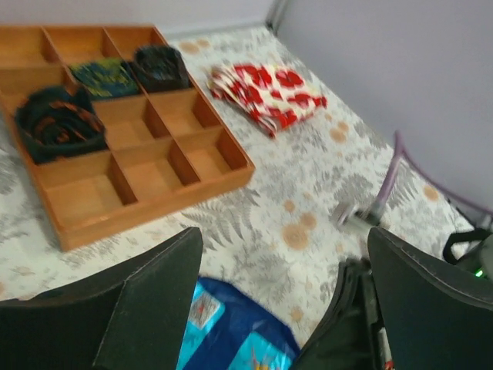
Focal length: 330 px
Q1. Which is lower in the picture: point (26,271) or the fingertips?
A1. point (26,271)

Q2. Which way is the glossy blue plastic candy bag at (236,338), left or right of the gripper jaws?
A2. left

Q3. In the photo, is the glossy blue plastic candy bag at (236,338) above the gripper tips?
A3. no

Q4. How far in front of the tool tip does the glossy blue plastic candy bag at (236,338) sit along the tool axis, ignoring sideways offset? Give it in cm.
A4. 1.1

